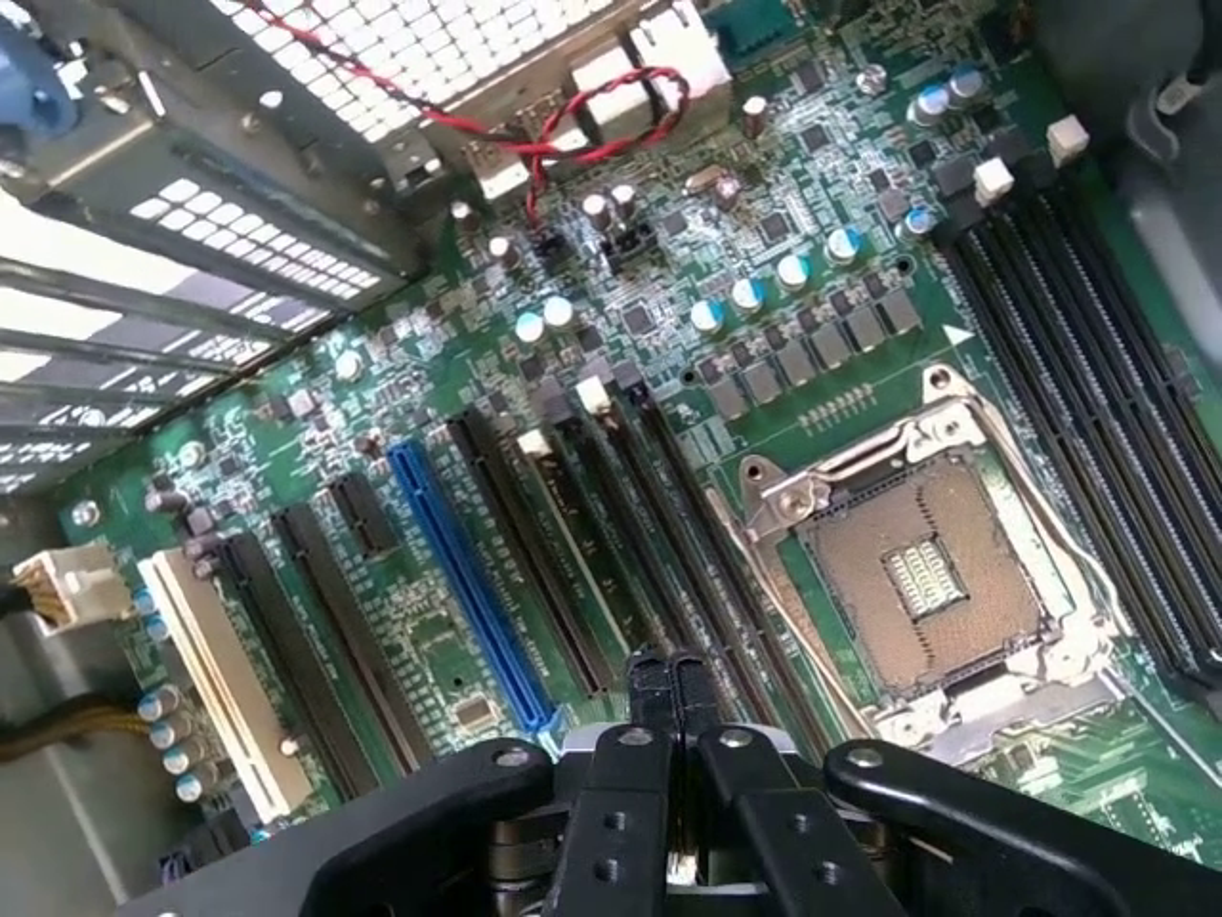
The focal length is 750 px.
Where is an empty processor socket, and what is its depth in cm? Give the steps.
Position in the image: (925, 572)
Endpoints: (879, 486), (972, 673)
Span in the image = √((972 − 879)² + (673 − 486)²) = 209 px
Physical span ≈ 5.7 cm
Distance from the camera = focal length × physical span / span in the image = 750 × 5.7 / 209 = 20.5 cm
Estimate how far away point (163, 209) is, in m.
0.133
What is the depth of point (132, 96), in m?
0.114
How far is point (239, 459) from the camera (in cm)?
23.1
